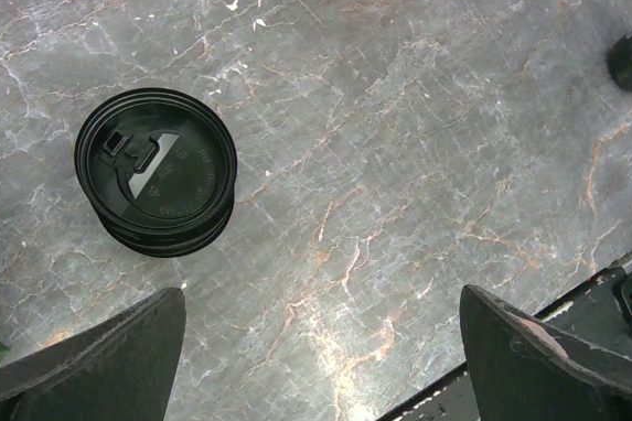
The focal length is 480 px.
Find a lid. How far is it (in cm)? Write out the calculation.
Position in the image: (154, 144)
Opposite edges: (119, 95), (203, 245)
Span in pixels = √((203 − 119)² + (245 − 95)²) = 172 px
True span ≈ 10.4 cm
Distance = focal length × true span / span in pixels = 480 × 10.4 / 172 = 29.0 cm
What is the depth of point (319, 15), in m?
0.410
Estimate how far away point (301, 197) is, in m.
0.382
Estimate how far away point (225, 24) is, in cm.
38.2
